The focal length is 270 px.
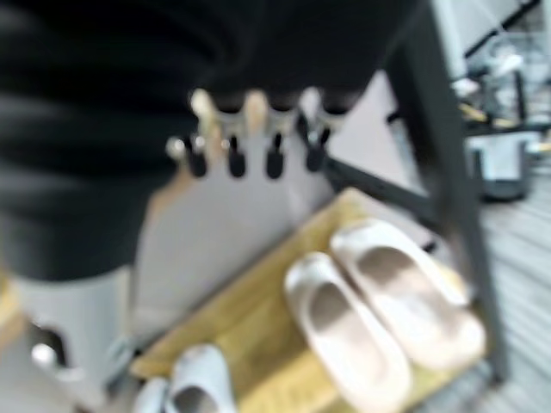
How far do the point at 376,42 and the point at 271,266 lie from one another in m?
0.51

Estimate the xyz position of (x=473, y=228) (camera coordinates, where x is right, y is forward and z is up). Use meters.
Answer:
(0.188, 0.245, -0.008)

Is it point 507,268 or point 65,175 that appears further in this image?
point 507,268

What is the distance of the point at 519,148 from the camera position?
0.81 m

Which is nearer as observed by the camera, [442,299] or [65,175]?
[65,175]

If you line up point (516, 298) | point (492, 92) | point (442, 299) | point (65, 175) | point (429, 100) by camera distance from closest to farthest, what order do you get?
point (65, 175), point (429, 100), point (442, 299), point (516, 298), point (492, 92)

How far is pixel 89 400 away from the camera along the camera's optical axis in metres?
0.17

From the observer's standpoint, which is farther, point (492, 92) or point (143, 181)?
point (492, 92)

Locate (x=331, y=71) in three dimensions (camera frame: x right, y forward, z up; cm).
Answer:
(2.1, 8.4, 4.6)

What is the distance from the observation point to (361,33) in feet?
0.24

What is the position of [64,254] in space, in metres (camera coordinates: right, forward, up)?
(-0.065, 0.088, -0.011)

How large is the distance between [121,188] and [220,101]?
0.183 ft

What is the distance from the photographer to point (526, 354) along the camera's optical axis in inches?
20.72

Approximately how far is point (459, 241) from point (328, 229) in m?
0.30

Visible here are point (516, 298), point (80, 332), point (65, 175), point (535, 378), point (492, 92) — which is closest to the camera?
point (65, 175)

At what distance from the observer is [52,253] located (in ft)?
0.28

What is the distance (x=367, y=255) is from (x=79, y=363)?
38.1 centimetres

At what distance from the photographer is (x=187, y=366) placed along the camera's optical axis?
49.6 cm

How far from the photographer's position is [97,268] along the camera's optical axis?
10.9 centimetres

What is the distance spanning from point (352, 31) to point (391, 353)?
1.224 feet

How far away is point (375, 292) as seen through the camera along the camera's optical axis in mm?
398

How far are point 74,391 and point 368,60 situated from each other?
7.80 inches

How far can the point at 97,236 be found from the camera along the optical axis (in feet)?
0.29
